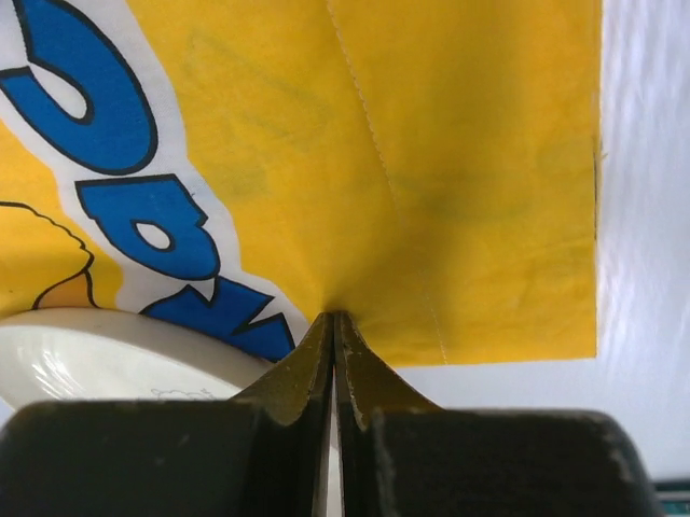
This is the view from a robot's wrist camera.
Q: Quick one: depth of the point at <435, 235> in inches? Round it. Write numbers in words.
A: four inches
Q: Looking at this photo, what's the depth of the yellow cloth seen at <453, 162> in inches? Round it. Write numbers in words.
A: four inches
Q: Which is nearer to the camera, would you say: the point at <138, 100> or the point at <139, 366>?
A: the point at <138, 100>
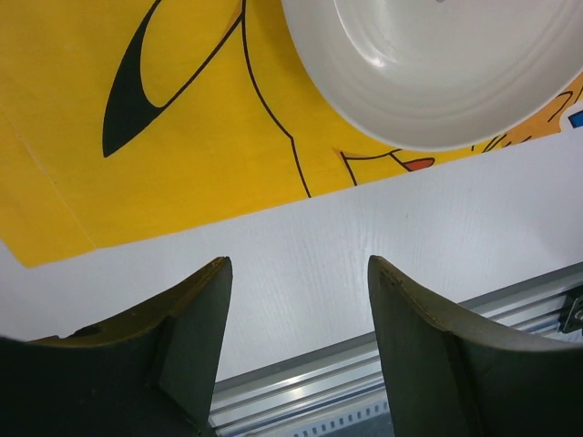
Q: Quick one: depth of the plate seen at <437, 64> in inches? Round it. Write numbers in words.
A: eight inches
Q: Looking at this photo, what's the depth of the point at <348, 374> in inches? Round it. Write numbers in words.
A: fifteen inches
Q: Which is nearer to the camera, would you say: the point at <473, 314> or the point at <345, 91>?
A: the point at <473, 314>
